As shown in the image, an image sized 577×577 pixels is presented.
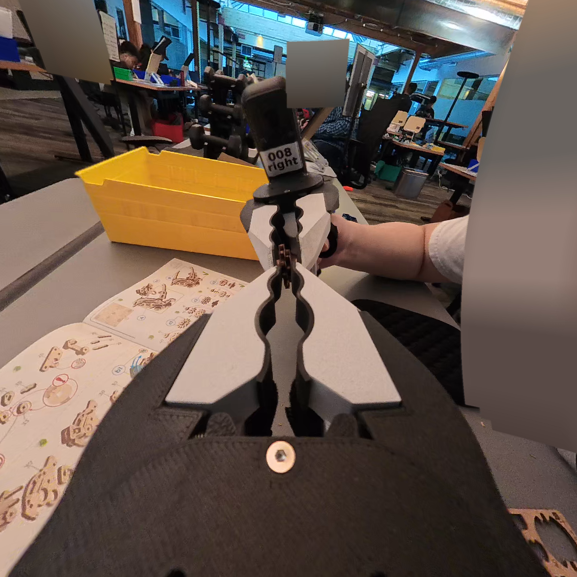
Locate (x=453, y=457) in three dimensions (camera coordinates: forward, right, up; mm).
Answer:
(53, 36, -37)

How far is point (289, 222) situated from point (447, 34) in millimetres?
7096

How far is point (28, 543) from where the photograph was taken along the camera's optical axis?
0.138m

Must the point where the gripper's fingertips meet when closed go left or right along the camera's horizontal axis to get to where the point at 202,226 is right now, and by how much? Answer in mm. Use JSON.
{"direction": "left", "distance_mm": 129}

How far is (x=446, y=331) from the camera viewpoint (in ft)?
1.087

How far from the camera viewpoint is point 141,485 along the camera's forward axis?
4.6 centimetres

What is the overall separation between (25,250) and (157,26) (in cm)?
738.9

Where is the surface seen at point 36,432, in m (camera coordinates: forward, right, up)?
(0.175, -0.183, -0.104)

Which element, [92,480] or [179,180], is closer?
[92,480]

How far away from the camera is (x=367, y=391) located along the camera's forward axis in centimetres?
6.7

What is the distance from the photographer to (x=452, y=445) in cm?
5.5

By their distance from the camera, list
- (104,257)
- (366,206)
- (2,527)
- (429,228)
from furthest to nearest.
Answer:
(366,206) → (429,228) → (104,257) → (2,527)

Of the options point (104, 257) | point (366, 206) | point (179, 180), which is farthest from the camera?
point (366, 206)

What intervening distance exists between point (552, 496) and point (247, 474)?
32.1 cm

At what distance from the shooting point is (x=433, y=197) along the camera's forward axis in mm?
4271

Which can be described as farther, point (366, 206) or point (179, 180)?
point (366, 206)

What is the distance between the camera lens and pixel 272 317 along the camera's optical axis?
10.9 centimetres

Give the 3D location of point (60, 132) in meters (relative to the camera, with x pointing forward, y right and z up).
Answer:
(3.322, -3.128, 2.146)

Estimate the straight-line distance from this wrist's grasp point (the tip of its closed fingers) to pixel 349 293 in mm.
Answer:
262

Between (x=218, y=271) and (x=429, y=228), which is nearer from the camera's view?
(x=218, y=271)

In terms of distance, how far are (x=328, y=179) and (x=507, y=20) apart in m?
6.297

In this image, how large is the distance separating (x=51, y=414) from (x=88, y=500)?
204mm

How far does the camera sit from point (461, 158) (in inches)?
168.77

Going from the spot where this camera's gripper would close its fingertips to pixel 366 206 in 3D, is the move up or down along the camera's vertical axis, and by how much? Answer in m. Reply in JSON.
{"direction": "up", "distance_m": 1.078}

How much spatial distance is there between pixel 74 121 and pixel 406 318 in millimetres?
3473

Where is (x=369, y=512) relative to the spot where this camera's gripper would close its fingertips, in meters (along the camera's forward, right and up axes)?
(-0.110, 0.015, -0.054)

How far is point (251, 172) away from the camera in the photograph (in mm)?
503
